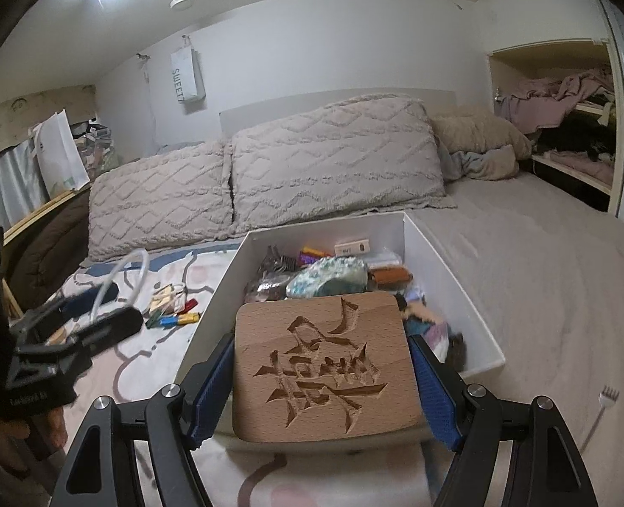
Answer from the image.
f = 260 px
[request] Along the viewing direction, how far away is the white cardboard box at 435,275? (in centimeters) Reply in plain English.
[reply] The white cardboard box at 435,275 lies at roughly 28.5 centimeters from the camera.
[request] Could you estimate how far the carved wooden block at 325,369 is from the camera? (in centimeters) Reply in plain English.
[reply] The carved wooden block at 325,369 appears at a camera distance of 9.3 centimeters.
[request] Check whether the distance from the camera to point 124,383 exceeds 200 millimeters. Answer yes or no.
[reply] yes
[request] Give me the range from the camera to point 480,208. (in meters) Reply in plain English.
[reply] The distance between the lens and point 480,208 is 0.628 meters.
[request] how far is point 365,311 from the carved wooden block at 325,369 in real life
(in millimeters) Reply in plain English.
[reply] The distance separating the carved wooden block at 325,369 and point 365,311 is roughly 31 millimeters.
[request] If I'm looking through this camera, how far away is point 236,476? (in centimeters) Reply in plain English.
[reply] In this image, the depth of point 236,476 is roughly 18.0 centimeters.
